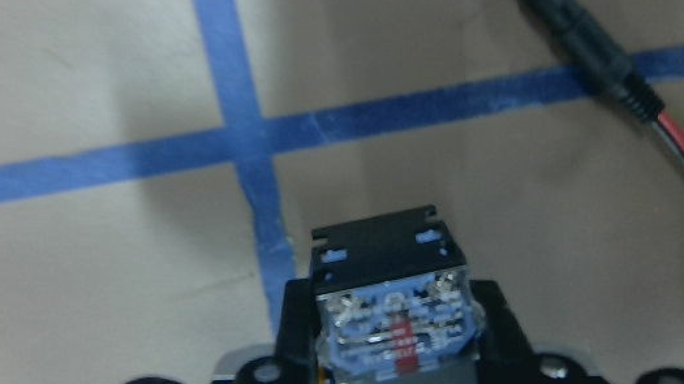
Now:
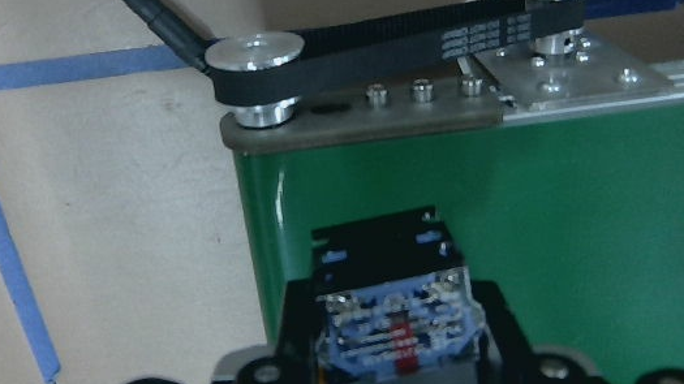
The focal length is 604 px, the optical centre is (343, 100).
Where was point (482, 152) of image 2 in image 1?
out of view
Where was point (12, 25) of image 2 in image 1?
[354, 48]
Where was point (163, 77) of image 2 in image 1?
[547, 114]
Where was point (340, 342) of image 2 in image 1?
moved
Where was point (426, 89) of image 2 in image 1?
out of view
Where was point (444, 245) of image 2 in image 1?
on the gripper
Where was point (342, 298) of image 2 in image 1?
moved
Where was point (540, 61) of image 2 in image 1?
out of view
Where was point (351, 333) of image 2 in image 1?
moved
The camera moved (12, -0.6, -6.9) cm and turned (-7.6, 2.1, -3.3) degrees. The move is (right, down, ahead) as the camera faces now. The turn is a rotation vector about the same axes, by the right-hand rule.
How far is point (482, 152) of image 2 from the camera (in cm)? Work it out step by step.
In image 1: out of view, so can't triangulate
Estimated depth ≈ 18.0 cm
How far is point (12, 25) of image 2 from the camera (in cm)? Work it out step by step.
In image 1: (354, 48)
Lens distortion: small
With the camera's turn undone = (354, 48) rotated by (7.6, -2.1, 3.3) degrees = (337, -34)
Disparity in x = 337 - 12 = 325 px
Pixels from centre = 337 - 343 = -6 px
Depth = (focal length × move right - pixels from centre × move ahead) / disparity = (604 × 12 - (-6) × (-6.9)) / 325 = (7248 - 41.4) / 325 = 7206.6 / 325 = 22.2 cm
